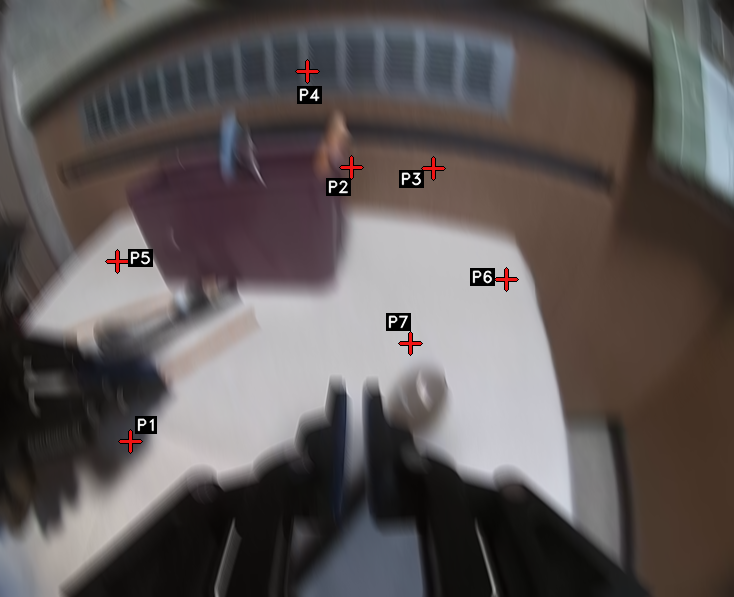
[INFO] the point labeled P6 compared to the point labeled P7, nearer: The point labeled P7.
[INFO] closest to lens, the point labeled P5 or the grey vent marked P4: The grey vent marked P4.
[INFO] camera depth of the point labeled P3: 310 mm.
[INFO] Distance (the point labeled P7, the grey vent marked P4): 278 mm.
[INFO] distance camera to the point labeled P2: 324 mm.
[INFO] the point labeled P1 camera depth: 155 mm.
